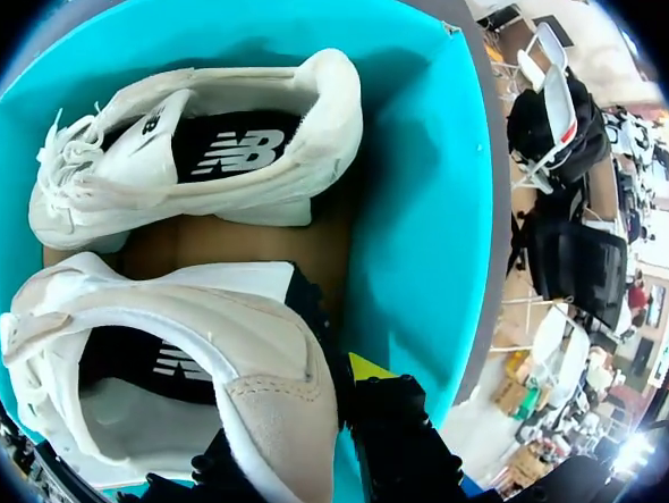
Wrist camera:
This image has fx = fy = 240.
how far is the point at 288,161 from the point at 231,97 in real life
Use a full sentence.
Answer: distance from the point at 231,97 to the point at 288,161 is roughly 71 millimetres
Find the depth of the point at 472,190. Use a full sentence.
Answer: The point at 472,190 lies at roughly 78 millimetres from the camera.
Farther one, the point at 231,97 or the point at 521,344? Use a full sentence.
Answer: For the point at 231,97 versus the point at 521,344, the deeper object is the point at 521,344.
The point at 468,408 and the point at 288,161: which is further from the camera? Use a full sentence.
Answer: Between the point at 468,408 and the point at 288,161, the one lying at greater depth is the point at 468,408.
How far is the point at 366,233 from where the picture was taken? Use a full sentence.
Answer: The point at 366,233 sits 173 millimetres from the camera.
